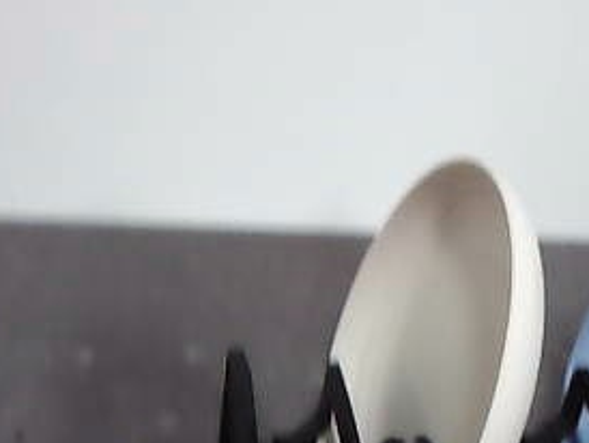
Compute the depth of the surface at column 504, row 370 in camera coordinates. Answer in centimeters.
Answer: 34.5 cm
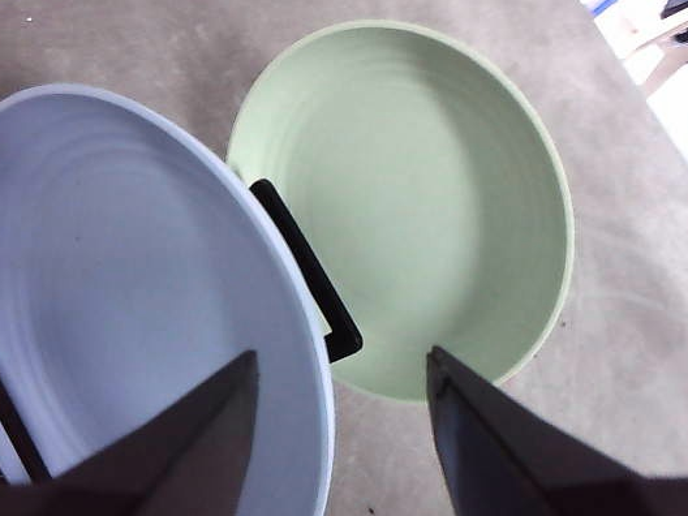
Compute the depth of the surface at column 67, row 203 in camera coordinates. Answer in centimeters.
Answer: 23.6 cm
